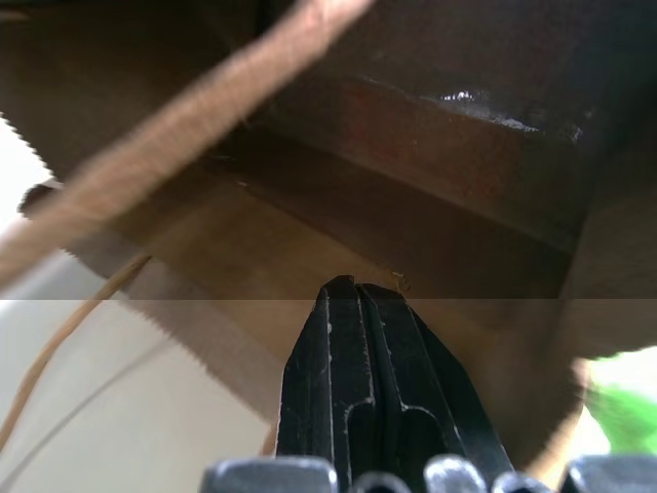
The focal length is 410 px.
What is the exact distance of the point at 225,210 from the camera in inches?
6.04

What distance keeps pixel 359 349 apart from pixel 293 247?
79 millimetres

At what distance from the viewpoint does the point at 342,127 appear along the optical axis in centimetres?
17.0

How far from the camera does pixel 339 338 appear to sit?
0.227 ft

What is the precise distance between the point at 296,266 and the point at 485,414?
0.084m

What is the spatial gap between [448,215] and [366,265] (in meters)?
0.040

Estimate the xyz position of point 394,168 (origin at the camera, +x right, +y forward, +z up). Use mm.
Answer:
(29, 165, 32)

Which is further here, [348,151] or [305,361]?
[348,151]

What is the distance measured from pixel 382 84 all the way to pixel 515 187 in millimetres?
62

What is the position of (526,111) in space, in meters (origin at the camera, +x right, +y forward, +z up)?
(0.066, 0.131, 0.045)

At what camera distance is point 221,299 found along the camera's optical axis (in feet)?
0.412

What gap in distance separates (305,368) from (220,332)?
63 mm

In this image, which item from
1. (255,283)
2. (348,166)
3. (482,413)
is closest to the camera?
(482,413)

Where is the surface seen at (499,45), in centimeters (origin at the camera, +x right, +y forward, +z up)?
(5.5, 12.6, 6.4)

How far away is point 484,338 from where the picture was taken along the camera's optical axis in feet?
0.358

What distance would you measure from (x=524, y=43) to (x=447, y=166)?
46 mm

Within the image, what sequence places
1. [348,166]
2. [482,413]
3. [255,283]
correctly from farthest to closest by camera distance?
[348,166]
[255,283]
[482,413]

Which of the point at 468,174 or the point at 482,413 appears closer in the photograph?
the point at 482,413

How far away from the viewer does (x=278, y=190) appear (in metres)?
0.165

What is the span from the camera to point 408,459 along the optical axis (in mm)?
60

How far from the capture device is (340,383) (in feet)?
0.201

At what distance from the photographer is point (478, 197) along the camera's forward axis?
0.486ft

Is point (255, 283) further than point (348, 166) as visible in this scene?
No
